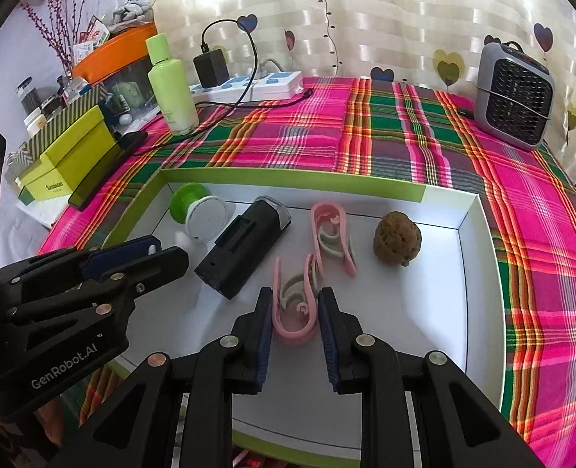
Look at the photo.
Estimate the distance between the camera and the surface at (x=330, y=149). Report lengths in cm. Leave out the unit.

21.3

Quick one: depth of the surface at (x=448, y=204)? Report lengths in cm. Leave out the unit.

12.6

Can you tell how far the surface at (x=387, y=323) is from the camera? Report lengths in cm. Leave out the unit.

11.4

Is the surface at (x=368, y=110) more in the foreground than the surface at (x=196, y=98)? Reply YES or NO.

YES

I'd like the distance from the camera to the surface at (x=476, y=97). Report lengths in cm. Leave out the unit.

20.0

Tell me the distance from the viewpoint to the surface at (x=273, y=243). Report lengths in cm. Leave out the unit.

15.0

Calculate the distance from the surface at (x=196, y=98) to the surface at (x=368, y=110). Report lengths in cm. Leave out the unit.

28.3

